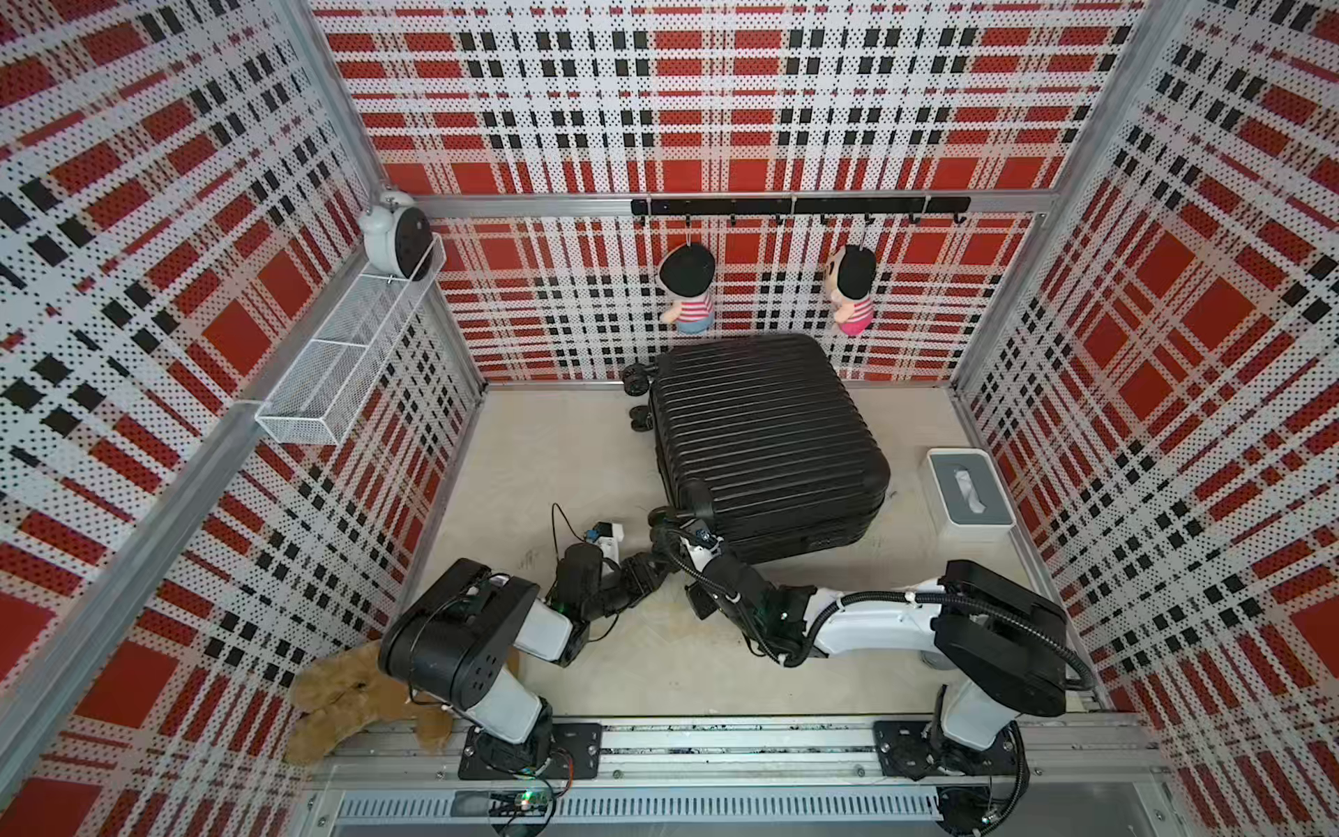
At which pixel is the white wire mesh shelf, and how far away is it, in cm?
(320, 401), 69.7 cm
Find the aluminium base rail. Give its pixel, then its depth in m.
(602, 775), 0.744 m
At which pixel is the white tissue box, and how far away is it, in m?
(966, 494), 0.979 m
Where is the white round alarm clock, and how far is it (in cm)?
(397, 234), 79.4 cm
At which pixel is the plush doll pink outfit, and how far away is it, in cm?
(851, 271), 96.3 cm
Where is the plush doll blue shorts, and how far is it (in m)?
(685, 270), 0.941 m
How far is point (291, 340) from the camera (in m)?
0.70
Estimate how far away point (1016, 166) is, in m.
0.88
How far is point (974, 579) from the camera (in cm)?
48.5
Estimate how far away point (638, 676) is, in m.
0.82
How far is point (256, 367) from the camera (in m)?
0.66
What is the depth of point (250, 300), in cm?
65.3
